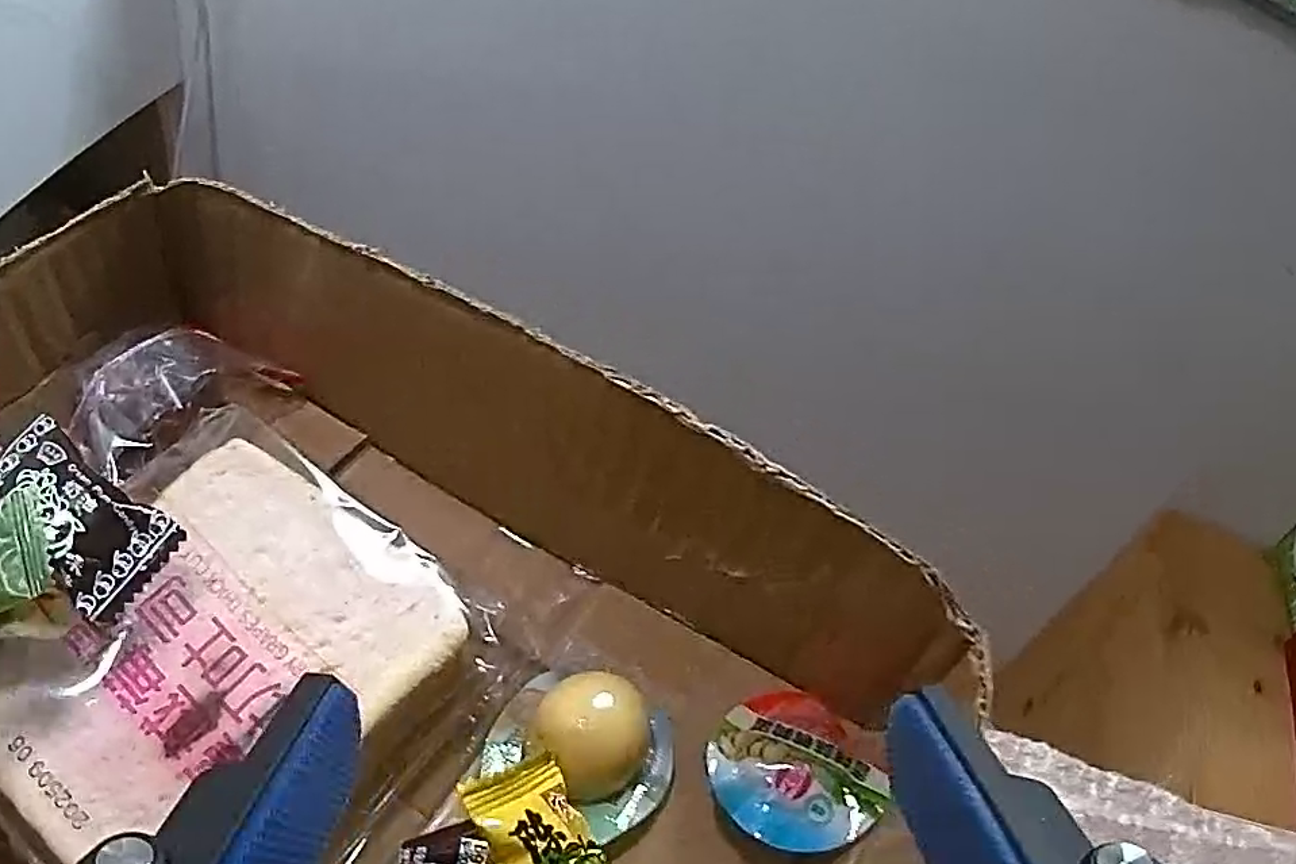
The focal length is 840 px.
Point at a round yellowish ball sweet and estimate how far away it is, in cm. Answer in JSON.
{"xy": [593, 714], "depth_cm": 17.1}
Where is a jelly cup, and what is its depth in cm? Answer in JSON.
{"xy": [795, 768], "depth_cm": 16.9}
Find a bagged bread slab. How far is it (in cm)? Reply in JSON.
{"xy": [289, 618], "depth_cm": 16.3}
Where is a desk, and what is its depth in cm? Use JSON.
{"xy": [1138, 633], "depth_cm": 60.4}
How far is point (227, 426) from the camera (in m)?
0.182
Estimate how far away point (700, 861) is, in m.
0.174
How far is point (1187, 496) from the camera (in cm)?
61.7
